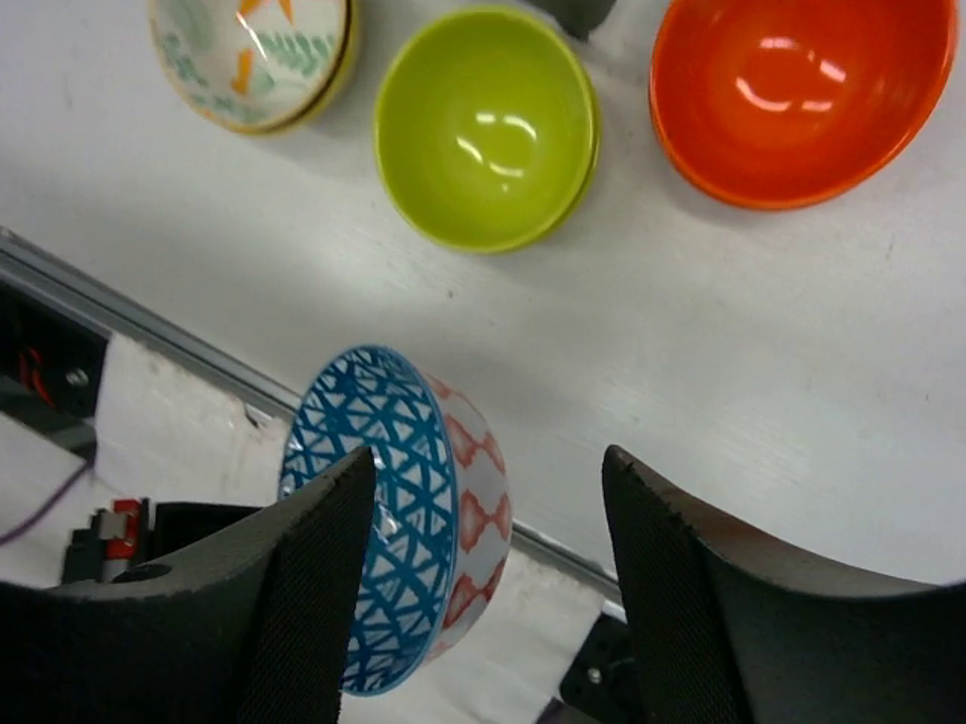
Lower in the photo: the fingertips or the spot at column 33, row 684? the spot at column 33, row 684
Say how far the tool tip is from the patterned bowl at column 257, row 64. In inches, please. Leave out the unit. 12.6
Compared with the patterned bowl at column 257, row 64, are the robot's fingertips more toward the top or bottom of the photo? bottom
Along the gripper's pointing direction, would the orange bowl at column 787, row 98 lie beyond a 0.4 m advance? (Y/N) N
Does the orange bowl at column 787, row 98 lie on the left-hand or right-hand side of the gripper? right
